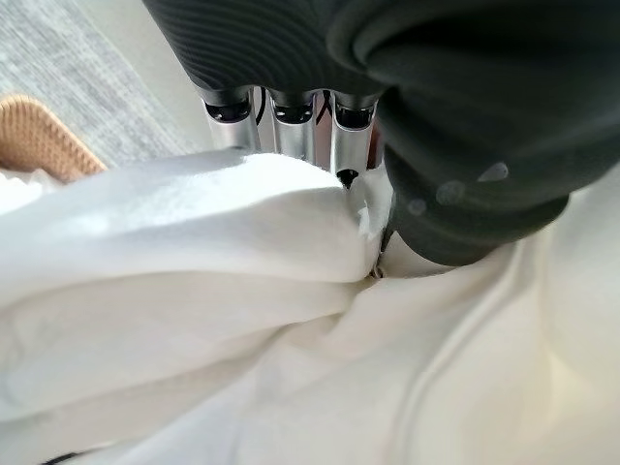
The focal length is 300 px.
Give the depth of point <60, 384> relative to the camera. A rough figure will do.
=> 98 millimetres.
How far does point <192, 73> lie from the point of view of this shot? A rough figure will do.
=> 80 millimetres.
I want to know how far point <353, 79> is from the camera. A rough figure will do.
=> 63 millimetres.
camera to point <430, 411> distance pls
A rough figure will do.
=> 95 millimetres.
How far apart are point <353, 79> and point <177, 282> in real space, point to point? A rough figure will do.
=> 82 millimetres.
Less than 70 millimetres from the camera: is that where point <177, 282> is?
=> Nope.
How far away does point <542, 334> sit from the point where this was shot? A rough figure will do.
=> 98 millimetres.
